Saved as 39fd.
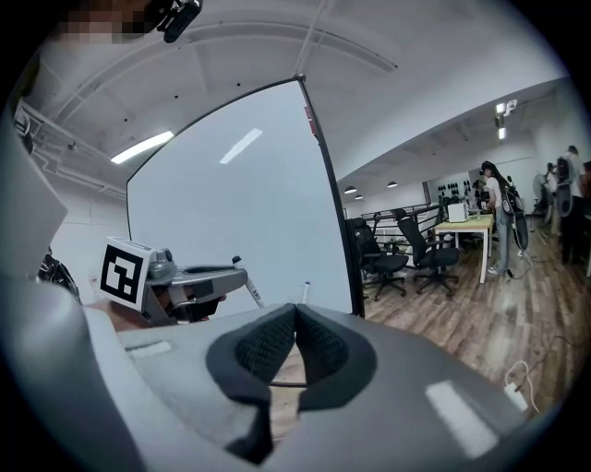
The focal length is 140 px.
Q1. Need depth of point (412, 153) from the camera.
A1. approx. 307.0 cm

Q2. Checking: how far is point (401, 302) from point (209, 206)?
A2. approx. 208.7 cm

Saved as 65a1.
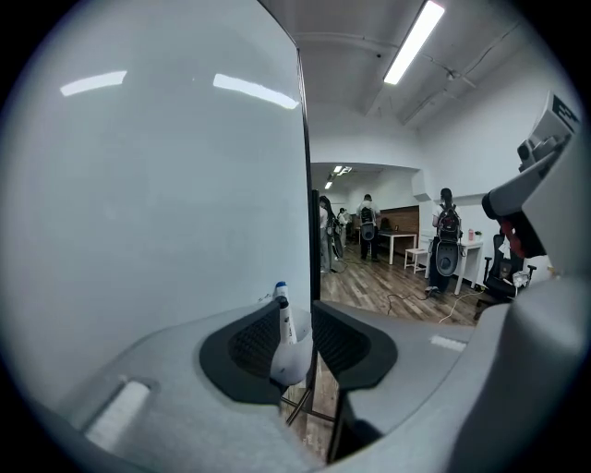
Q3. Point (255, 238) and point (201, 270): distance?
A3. approx. 7.7 cm

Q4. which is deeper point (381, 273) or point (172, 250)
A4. point (381, 273)

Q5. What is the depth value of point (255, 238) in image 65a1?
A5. approx. 17.5 cm

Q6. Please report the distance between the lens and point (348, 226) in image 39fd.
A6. approx. 39.1 cm

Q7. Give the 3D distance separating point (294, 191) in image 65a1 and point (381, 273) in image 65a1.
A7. approx. 305.5 cm

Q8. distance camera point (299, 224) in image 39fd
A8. approx. 41.7 cm

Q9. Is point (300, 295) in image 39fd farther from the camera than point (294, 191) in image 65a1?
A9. yes

